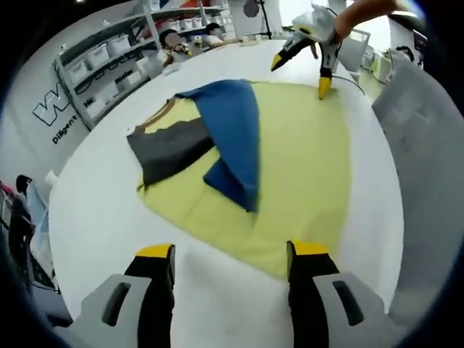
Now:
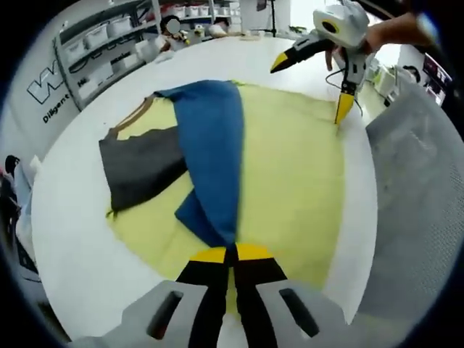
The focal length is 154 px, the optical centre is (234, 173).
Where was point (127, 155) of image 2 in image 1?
[158, 142]
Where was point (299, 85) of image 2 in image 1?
[302, 78]
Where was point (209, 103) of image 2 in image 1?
[228, 97]
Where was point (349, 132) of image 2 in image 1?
[350, 110]
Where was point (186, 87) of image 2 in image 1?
[204, 87]
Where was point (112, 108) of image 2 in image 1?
[130, 113]
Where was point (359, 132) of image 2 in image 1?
[359, 110]
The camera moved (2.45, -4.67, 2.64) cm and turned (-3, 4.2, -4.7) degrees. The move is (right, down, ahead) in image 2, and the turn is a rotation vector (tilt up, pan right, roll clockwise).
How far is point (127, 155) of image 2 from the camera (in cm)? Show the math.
Match in image 1: (158, 142)
Lens distortion: too large to triangulate
Depth ≈ 18.9 cm
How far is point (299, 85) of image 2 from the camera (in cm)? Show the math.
Match in image 1: (302, 78)
Lens distortion: too large to triangulate
Depth ≈ 30.8 cm
